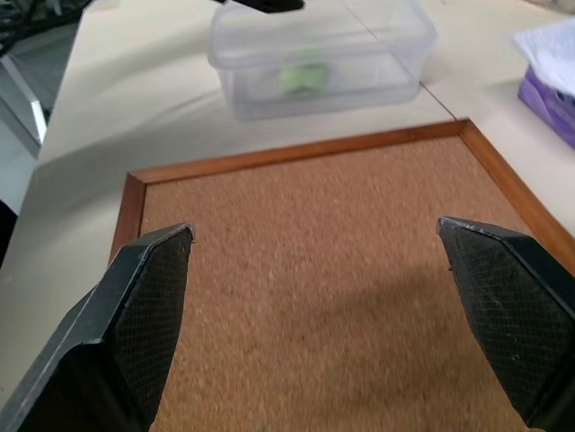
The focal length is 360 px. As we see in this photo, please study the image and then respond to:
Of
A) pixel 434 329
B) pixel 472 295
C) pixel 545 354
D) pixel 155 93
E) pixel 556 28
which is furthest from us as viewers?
pixel 155 93

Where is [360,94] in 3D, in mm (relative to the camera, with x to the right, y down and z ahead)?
(79, -123, 357)

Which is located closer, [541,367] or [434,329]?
[541,367]

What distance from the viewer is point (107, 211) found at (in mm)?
279

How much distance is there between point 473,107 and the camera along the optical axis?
0.332 m

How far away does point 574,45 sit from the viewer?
269 mm

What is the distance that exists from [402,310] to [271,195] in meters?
0.124

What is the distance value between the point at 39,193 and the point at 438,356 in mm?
328

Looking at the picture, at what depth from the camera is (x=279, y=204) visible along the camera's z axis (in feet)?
0.863

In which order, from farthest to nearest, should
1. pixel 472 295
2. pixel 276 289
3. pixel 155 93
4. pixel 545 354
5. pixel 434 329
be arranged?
pixel 155 93 > pixel 276 289 > pixel 434 329 > pixel 472 295 > pixel 545 354

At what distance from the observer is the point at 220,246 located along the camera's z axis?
0.796ft

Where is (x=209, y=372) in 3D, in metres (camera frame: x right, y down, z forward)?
(-0.039, 0.083, 0.188)

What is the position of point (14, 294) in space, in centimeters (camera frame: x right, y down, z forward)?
(-18.0, 5.3, 23.5)

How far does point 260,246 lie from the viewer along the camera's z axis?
0.787 feet

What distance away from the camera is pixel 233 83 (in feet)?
1.121

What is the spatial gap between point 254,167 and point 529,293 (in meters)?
0.244

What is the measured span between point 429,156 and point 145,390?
27.3 centimetres

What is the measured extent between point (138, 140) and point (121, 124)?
40 mm

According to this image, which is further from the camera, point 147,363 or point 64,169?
point 64,169

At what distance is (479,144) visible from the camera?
28.7 centimetres

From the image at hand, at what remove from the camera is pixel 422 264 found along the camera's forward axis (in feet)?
0.719

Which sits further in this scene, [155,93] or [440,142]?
[155,93]

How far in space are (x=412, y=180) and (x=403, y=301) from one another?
0.103 metres
